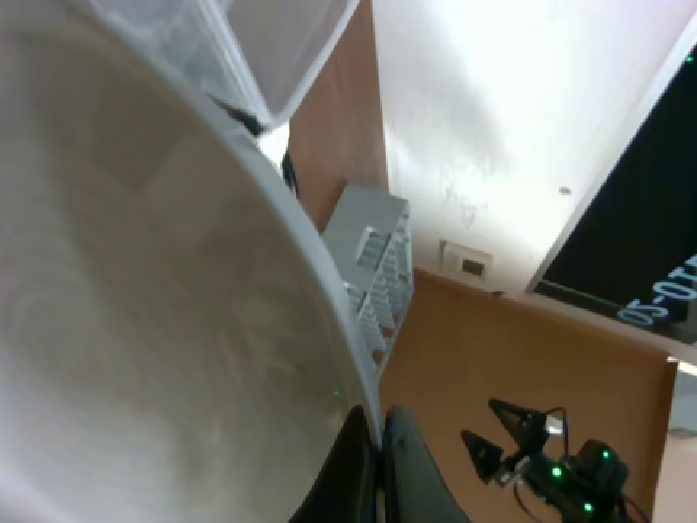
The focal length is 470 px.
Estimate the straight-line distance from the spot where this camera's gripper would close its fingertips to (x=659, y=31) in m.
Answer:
0.579

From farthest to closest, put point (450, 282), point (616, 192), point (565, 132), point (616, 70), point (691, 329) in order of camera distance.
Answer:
point (450, 282) > point (691, 329) > point (616, 192) > point (565, 132) > point (616, 70)

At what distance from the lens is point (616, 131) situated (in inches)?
24.36

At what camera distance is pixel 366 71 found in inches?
26.09

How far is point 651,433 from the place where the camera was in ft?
3.290

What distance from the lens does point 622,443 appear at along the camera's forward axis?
0.998 metres

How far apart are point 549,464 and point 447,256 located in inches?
22.77

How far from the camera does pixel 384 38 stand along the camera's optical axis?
2.158 feet

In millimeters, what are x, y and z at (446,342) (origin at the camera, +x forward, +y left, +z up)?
(1113, -236, -193)

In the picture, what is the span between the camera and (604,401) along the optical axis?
1034mm

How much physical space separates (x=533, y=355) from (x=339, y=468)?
112.7cm

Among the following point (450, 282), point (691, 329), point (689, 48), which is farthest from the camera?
point (450, 282)

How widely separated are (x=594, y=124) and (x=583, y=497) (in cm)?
53.2

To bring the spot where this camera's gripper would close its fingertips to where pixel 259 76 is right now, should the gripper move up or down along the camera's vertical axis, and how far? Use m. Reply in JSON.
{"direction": "up", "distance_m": 0.150}

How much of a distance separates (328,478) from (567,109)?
0.679 metres

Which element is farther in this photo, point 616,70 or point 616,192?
point 616,192

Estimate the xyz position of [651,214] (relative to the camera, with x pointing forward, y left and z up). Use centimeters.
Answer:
(72.8, -49.3, 7.7)

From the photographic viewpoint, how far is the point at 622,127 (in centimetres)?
60.8

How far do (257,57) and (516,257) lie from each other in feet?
2.753

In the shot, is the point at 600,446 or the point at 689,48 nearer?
the point at 689,48

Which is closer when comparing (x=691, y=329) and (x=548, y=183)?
(x=548, y=183)

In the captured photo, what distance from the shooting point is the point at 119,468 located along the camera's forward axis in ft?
0.486

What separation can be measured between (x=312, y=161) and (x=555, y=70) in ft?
1.080

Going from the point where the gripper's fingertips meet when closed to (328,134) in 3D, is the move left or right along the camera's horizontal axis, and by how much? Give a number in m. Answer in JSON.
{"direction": "left", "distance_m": 0.031}

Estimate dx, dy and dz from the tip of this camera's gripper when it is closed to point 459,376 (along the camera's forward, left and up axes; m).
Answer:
(0.980, -0.252, -0.233)

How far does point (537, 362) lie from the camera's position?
1.078 m

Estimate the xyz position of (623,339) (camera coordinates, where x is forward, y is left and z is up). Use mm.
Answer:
(1081, -663, -187)
